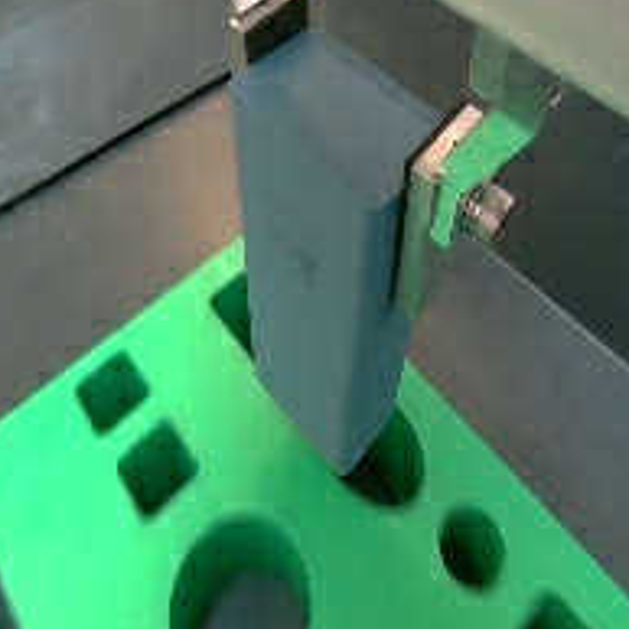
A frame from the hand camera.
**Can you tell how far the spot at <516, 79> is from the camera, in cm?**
9.2 cm.

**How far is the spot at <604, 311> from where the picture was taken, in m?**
0.308 m.

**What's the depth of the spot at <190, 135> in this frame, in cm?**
41.2 cm.

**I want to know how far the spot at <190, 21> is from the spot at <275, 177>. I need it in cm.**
36.9 cm.

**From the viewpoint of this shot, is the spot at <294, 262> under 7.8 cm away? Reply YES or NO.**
NO.

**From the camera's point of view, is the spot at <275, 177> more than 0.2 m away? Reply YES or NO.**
NO.

